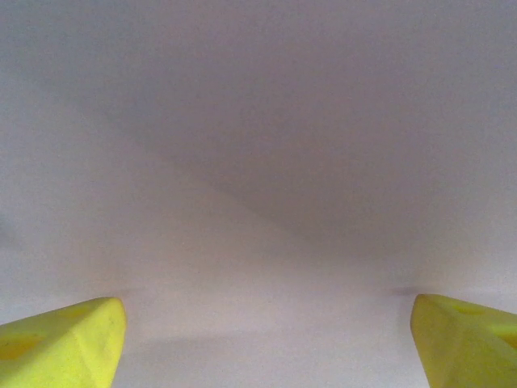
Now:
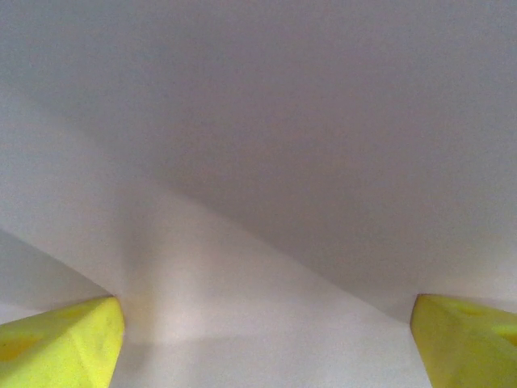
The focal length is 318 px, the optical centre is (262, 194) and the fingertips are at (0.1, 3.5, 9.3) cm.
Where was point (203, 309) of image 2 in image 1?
[205, 305]
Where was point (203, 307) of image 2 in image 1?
[205, 304]
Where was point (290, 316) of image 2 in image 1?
[287, 312]
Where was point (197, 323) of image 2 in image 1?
[199, 319]
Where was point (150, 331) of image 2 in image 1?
[154, 327]
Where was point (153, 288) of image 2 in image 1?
[155, 286]
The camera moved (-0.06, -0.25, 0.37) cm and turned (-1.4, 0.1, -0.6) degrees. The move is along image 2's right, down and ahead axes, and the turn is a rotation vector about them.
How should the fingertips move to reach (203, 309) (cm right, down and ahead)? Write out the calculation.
Match in image 1: (205, 305)
Lens distortion: small
Without the rotation = (205, 305) rotated by (1.4, -0.1, 0.6) degrees = (204, 296)
Parallax in y = 296 - 309 = -13 px
Pixels from centre = 296 - 194 = 102 px
Depth = (focal length * move down - pixels from centre * move ahead) / parallax = (318 * (-0.25) - 102 * 0.37) / (-13) = (-79.5 - 37.74) / (-13) = -117.24 / (-13) = 9.0 cm
Right of the camera = (x - centre x) * depth / focal length = (203 - 262) * 9.0 / 318 = -1.7 cm
Down from the camera = (y - centre y) * depth / focal length = (309 - 194) * 9.0 / 318 = 3.3 cm
Offset = (right, down, depth) - fingertips = (-1.7, 3.3, 9.0) - (0.1, 3.5, 9.3) = (-1.8, -0.2, -0.3) cm
Between the fingers? yes
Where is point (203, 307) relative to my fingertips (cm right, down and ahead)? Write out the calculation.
Match in image 1: (205, 304)
Lens distortion: small
Without the rotation = (205, 304) rotated by (1.4, -0.1, 0.6) degrees = (204, 295)
Parallax in y = 295 - 307 = -12 px
Pixels from centre = 295 - 194 = 101 px
Depth = (focal length * move down - pixels from centre * move ahead) / parallax = (318 * (-0.25) - 101 * 0.37) / (-12) = (-79.5 - 37.37) / (-12) = -116.87 / (-12) = 9.7 cm
Right of the camera = (x - centre x) * depth / focal length = (203 - 262) * 9.7 / 318 = -1.8 cm
Down from the camera = (y - centre y) * depth / focal length = (307 - 194) * 9.7 / 318 = 3.4 cm
Offset = (right, down, depth) - fingertips = (-1.8, 3.4, 9.7) - (0.1, 3.5, 9.3) = (-1.9, -0.1, 0.4) cm
Between the fingers? yes
